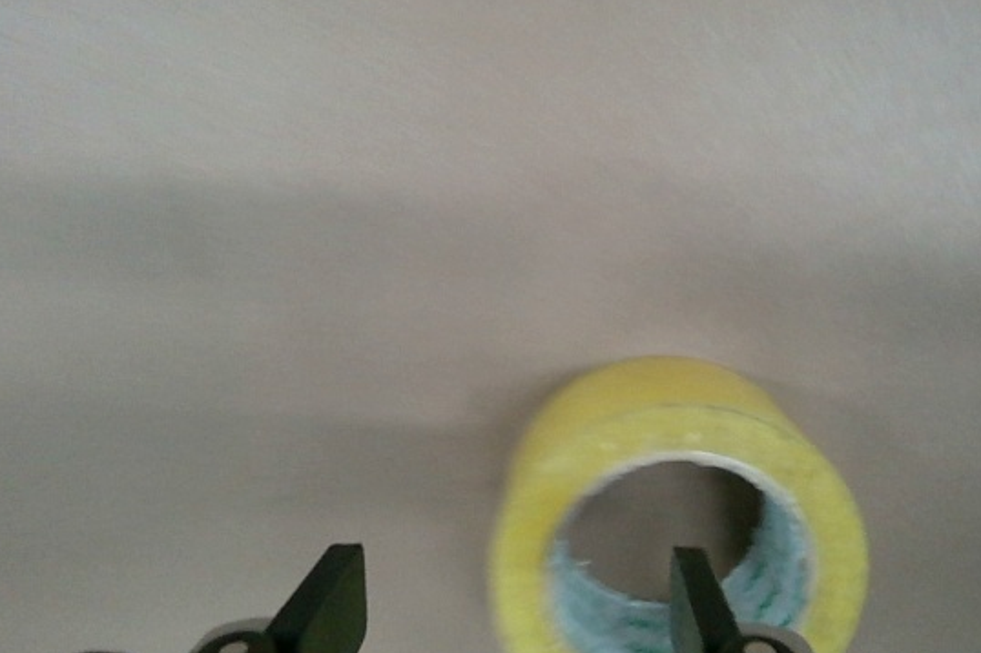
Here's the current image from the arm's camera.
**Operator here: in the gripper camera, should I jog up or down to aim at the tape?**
down

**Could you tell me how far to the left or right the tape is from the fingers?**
right 1.9 centimetres

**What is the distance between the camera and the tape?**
about 21.4 centimetres

